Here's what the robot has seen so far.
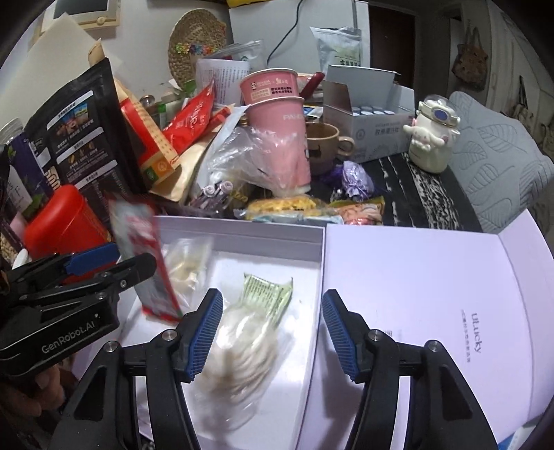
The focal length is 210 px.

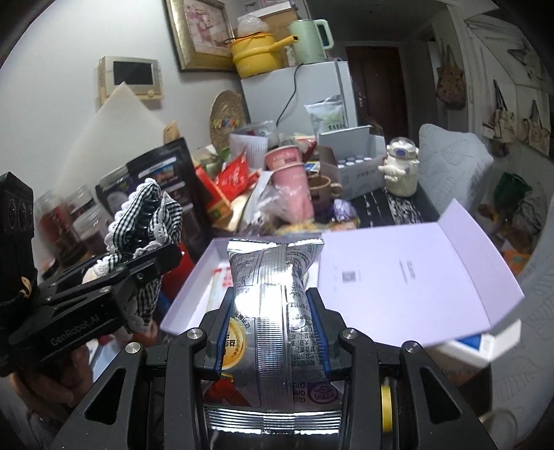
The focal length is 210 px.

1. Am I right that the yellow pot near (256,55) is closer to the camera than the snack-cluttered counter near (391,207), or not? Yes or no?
No
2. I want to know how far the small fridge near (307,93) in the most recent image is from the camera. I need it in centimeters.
79.1 cm
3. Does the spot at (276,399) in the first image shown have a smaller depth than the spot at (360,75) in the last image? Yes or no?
Yes
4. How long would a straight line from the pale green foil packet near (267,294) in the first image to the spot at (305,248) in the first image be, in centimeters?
6.3 cm
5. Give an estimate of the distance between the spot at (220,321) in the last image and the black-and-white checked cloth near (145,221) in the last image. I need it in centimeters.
11.0 cm
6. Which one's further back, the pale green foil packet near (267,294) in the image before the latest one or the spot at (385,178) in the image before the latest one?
The spot at (385,178) in the image before the latest one
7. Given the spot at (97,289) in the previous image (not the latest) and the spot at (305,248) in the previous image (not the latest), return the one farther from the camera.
The spot at (305,248) in the previous image (not the latest)
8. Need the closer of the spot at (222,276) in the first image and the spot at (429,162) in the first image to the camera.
The spot at (222,276) in the first image
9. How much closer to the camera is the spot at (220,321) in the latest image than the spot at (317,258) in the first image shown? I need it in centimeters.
14.3 cm
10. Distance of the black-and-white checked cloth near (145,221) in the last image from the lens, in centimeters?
14.7 cm
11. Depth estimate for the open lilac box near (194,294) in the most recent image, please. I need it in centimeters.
36.2 cm
